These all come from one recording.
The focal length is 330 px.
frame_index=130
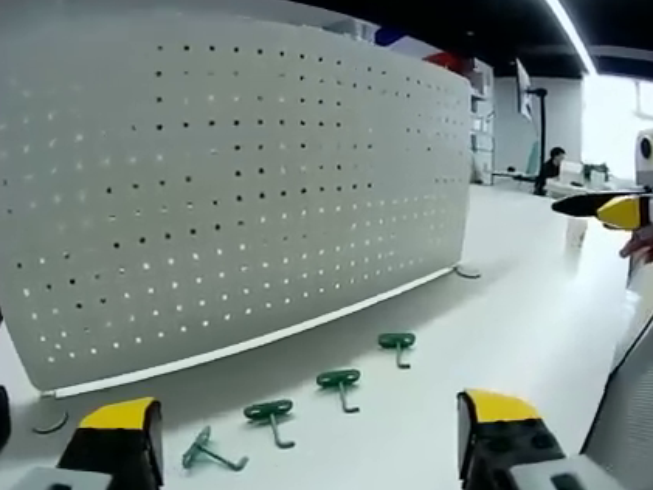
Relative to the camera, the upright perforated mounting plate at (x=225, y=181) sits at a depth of 310 millimeters.
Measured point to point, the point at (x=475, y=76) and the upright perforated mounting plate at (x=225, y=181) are 5345 millimeters apart.
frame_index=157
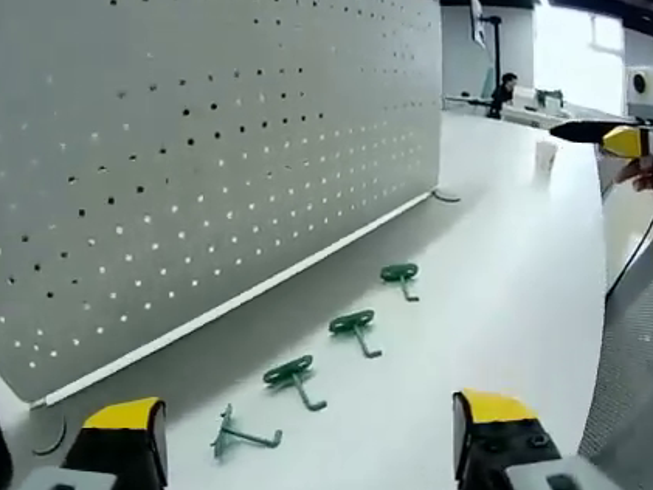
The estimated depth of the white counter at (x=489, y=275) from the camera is 373 millimeters.
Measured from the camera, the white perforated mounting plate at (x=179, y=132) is 236 millimeters away.
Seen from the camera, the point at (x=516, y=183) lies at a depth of 676 millimeters.
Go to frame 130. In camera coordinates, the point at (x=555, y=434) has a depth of 212 millimeters.
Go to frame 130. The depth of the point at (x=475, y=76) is 4291 millimeters.
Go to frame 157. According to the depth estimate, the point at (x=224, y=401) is 234 millimeters from the camera.
